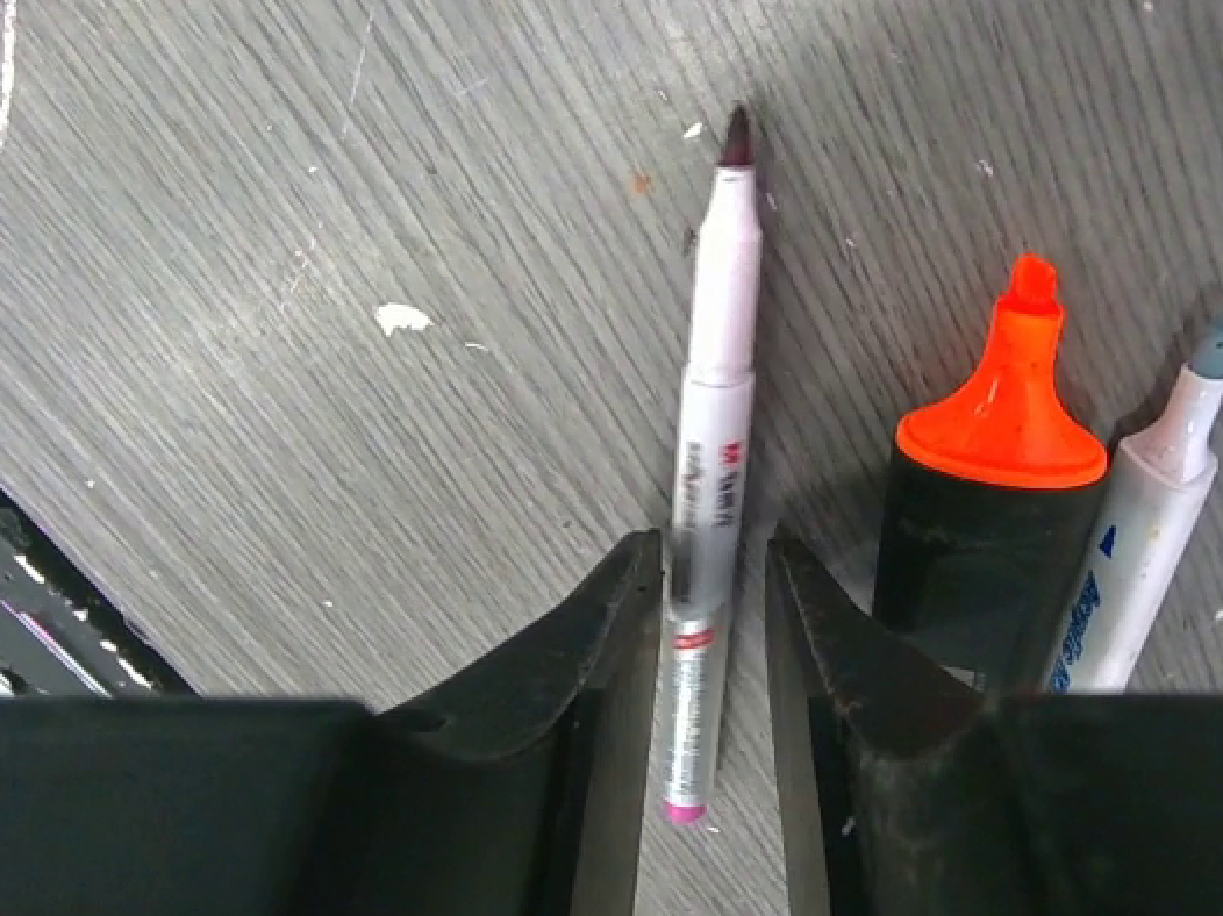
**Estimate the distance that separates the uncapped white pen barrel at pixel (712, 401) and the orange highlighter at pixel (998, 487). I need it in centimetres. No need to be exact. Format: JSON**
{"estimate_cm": 4}

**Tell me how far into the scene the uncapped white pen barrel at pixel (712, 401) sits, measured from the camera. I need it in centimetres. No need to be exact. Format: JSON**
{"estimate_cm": 13}

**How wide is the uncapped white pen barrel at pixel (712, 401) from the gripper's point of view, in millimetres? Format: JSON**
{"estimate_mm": 11}

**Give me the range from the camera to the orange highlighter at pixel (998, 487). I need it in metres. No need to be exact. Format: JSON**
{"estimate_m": 0.11}

